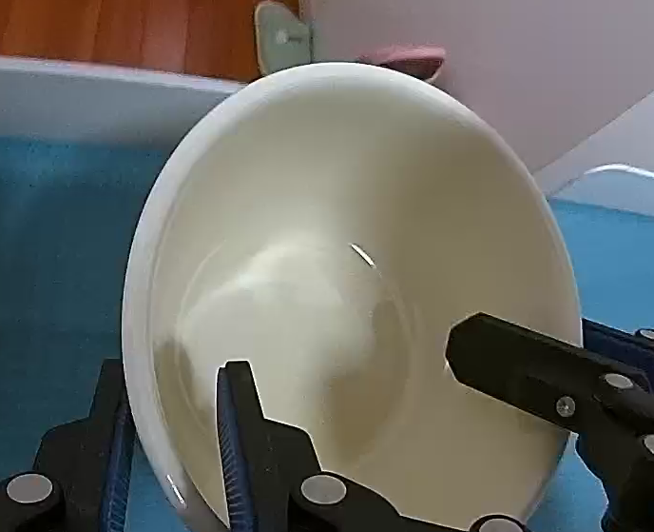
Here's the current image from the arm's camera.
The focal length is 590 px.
Q1. depth of point (426, 184)
A1. 15.1 cm.

Q2. Compared with point (445, 209), is point (118, 510) closer to the camera?
A2. Yes.

Q3. Camera-to-point (226, 275) range?
A3. 15.2 cm.

Q4. Guess how far point (630, 484) is from the lens.
A4. 10.6 cm.

Q5. depth of point (575, 219)
A5. 25.4 cm.

Q6. For this image, determine the depth of point (280, 318).
A6. 15.8 cm.

